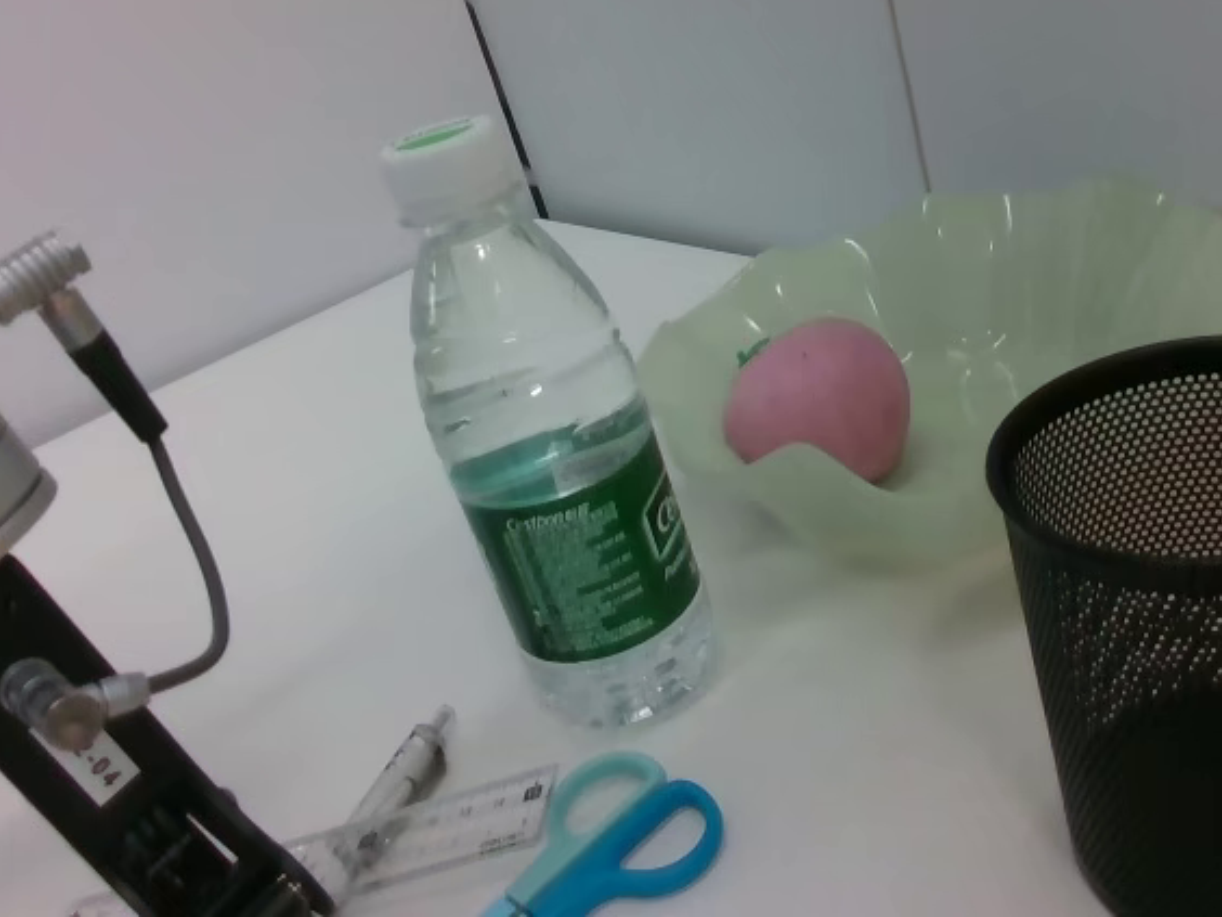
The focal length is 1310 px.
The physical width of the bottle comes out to 5.7 centimeters.
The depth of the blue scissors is 34.1 centimeters.
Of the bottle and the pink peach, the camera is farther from the pink peach.
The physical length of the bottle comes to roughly 17.8 centimeters.
